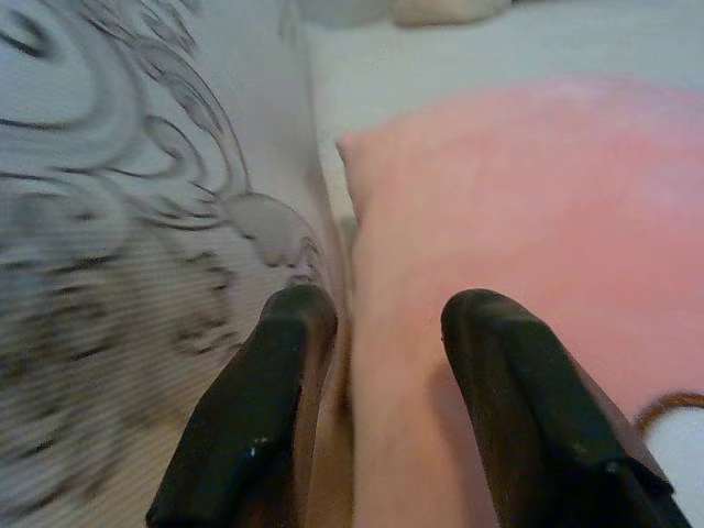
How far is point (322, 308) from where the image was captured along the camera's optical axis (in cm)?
10.2

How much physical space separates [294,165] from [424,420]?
0.485ft

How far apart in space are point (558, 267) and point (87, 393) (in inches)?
5.54

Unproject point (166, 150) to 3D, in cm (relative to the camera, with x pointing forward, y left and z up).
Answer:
(13.0, 5.4, 3.3)

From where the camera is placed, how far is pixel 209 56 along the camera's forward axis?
0.622ft

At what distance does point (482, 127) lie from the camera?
235 millimetres

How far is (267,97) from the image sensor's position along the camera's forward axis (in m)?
0.235

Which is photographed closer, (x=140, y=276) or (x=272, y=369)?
(x=272, y=369)

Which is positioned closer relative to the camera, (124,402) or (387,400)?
(124,402)

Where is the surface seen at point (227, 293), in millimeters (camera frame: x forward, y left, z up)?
(128, 36, -8)

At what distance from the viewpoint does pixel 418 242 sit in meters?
0.192

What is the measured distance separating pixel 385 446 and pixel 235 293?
0.064 meters

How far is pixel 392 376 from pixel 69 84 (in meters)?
0.123

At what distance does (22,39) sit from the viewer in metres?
0.104

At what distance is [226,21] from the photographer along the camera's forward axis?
230mm

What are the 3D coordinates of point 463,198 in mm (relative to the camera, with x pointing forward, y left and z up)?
(198, -49, 29)

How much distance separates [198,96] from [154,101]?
0.098 ft

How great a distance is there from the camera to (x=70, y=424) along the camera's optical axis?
0.274ft

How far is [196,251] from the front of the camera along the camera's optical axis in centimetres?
12.2

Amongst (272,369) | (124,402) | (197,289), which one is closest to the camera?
(272,369)

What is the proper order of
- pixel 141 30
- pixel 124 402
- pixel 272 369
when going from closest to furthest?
1. pixel 272 369
2. pixel 124 402
3. pixel 141 30

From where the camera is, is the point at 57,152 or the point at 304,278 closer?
the point at 57,152
